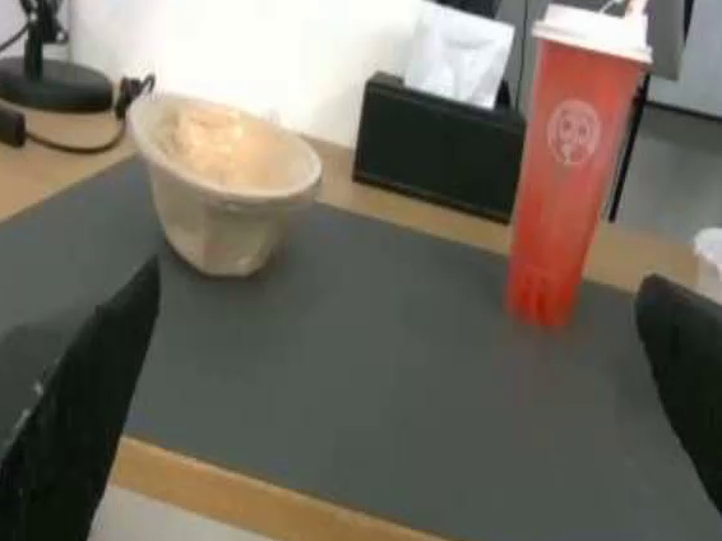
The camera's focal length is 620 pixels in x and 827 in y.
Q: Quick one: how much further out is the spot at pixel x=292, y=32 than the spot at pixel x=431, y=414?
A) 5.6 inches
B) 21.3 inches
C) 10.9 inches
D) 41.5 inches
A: B
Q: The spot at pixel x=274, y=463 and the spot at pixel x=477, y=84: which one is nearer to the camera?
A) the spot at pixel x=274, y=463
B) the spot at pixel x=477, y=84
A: A
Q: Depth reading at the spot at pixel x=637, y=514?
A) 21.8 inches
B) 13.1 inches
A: B
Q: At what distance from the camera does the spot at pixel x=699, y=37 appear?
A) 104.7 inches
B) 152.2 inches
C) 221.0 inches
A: A
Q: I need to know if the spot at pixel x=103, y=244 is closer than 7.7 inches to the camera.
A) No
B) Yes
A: A
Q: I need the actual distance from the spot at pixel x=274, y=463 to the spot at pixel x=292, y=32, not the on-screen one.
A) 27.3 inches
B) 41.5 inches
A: A
